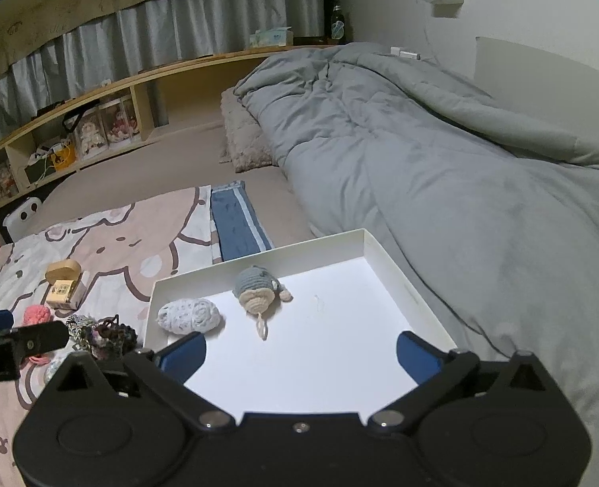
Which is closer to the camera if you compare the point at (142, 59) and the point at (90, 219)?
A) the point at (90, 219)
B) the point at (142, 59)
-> A
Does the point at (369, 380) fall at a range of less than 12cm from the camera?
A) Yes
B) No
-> B
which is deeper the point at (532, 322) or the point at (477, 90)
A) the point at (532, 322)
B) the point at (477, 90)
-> B
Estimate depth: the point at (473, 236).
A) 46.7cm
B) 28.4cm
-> B
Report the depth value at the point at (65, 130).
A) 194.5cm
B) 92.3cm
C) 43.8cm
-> B
